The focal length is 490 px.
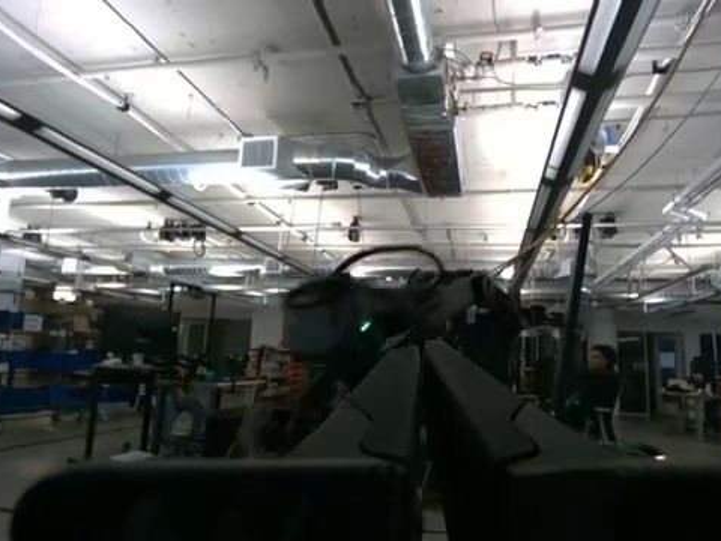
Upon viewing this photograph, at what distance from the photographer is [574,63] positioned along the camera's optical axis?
1977mm

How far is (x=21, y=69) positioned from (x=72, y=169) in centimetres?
83.6

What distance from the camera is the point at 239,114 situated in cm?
328.3

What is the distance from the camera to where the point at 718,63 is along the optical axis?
8.352 feet

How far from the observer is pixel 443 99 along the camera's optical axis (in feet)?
8.36

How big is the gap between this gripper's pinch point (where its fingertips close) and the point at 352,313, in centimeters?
25.9

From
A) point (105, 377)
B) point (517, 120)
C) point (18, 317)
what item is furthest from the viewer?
point (18, 317)

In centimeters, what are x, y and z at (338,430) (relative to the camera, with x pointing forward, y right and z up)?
(6.5, -0.3, -2.2)

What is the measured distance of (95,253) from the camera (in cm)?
515.7

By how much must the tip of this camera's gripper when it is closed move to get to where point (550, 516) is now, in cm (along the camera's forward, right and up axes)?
(-6.3, 0.4, -0.4)

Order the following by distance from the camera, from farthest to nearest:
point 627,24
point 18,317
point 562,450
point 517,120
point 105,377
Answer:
point 18,317 > point 105,377 > point 517,120 > point 627,24 > point 562,450

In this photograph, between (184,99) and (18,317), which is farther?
(18,317)

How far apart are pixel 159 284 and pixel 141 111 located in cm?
233.7

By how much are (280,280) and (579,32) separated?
3.66 metres

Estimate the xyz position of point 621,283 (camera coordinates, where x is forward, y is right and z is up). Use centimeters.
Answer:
(469.9, 258.0, -12.7)

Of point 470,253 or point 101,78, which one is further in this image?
point 470,253

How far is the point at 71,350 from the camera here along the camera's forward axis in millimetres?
4835

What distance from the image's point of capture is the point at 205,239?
5.05 meters

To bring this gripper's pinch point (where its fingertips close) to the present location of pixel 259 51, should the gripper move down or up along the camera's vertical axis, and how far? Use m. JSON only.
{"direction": "up", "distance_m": 1.233}

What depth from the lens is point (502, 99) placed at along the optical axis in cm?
288.4

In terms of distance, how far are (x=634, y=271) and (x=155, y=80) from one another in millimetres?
4417

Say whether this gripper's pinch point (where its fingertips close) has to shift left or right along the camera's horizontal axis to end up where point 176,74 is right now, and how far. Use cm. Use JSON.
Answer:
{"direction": "left", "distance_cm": 110.3}

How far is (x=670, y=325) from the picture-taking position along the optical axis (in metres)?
4.51

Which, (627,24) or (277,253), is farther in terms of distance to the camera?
(277,253)

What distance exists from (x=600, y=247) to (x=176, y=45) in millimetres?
4039

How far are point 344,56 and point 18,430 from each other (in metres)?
4.47

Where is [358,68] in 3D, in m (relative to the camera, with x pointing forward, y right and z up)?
(2.809, -0.011, 1.164)
